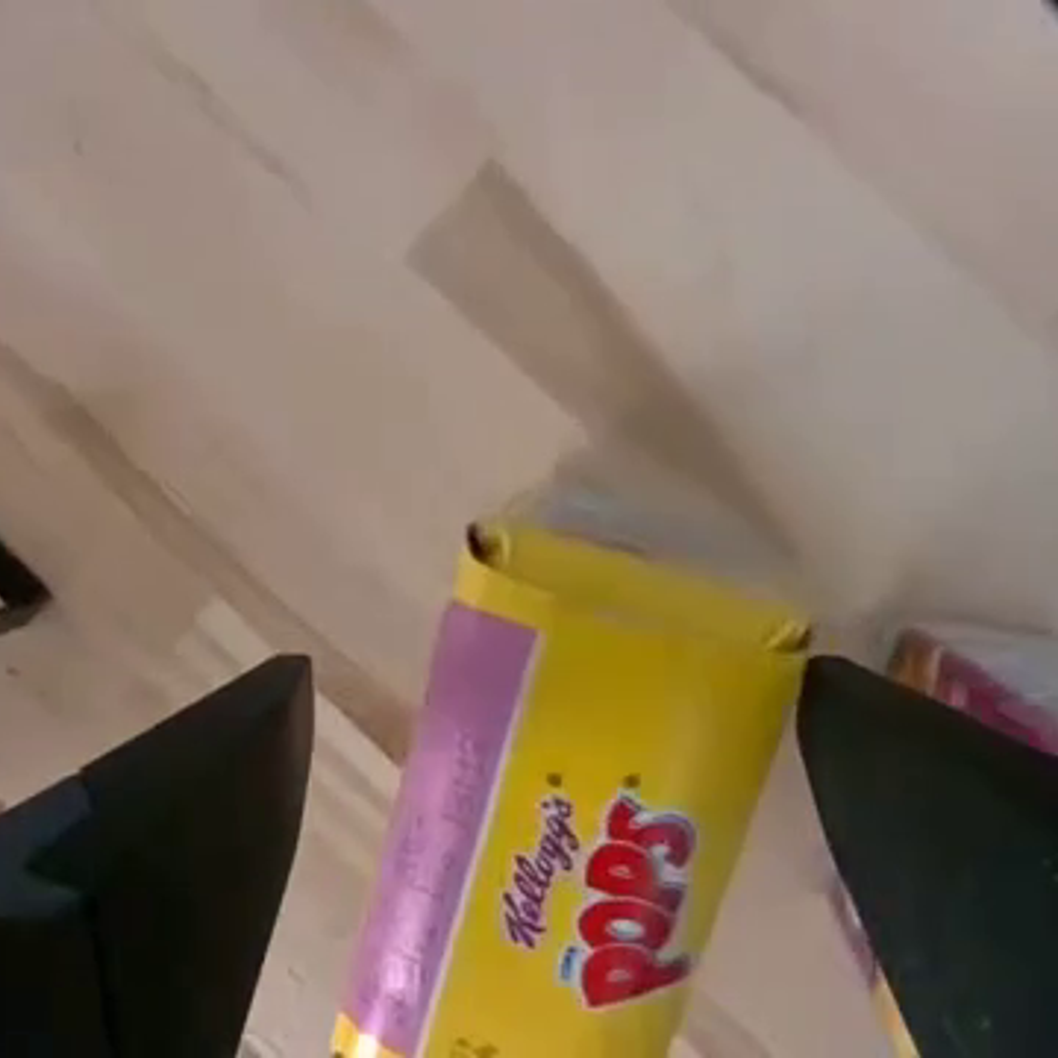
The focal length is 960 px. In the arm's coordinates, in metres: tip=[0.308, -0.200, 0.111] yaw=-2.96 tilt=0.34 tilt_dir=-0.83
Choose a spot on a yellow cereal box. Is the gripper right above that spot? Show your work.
Yellow cereal box: at (601, 809)
Going straight down, the gripper lands at: (571, 699)
Offset right in the picture ≈ 0.004 m
Offset up in the picture ≈ -0.013 m
Picture right, in the arm's axes = (cos(yaw), sin(yaw)) = (cos(-2.96), sin(-2.96)) = (-0.984, -0.181)
Picture up, in the arm's axes = (-sin(yaw), cos(yaw)) = (0.181, -0.984)
Move = offset right × picture right + offset up × picture up = 0.004 × (-0.984, -0.181) + (-0.013) × (0.181, -0.984) = (-0.006, 0.012) m
Goal = tip + move = (0.308, -0.200) + (-0.006, 0.012) = (0.302, -0.188) m
Length of the move = √((-0.006)² + 0.012²) = 0.013 m
Lined up (within 0.02 m)? 0.013 < 0.02, so yes
